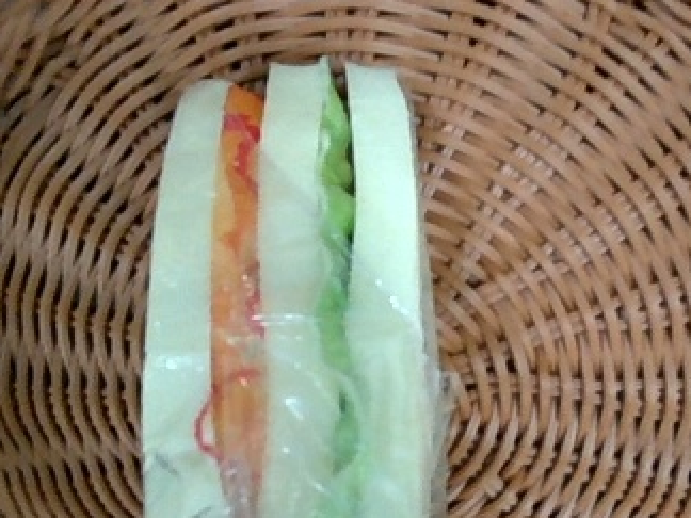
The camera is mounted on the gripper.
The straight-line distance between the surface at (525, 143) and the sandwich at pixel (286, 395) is 101 mm.
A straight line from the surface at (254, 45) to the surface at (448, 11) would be 46 mm long.
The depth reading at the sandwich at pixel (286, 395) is 123 mm.
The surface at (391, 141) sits 145 mm from the camera.
